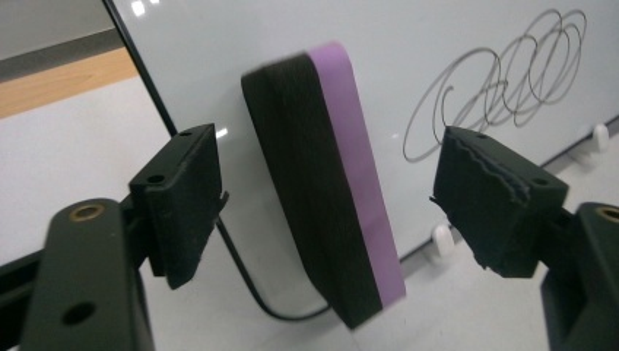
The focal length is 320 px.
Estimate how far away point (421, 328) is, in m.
0.20
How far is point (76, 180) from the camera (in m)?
0.26
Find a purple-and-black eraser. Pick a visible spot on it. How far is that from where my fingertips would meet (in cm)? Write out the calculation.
Where the fingertips would meet: pixel (323, 161), depth ≈ 10.8 cm
Purple-and-black eraser: pixel (329, 190), depth ≈ 11.7 cm
Forward = object depth − fingertip depth = 11.7 − 10.8 = 0.9 cm
Right of the fingertips ≈ 0.2 cm
Down from the fingertips ≈ 1.0 cm
Straight-line distance = √(forward² + right² + down²) = √(0.9² + 0.2² + 1.0²) = 1.4 cm
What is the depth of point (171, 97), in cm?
12.8
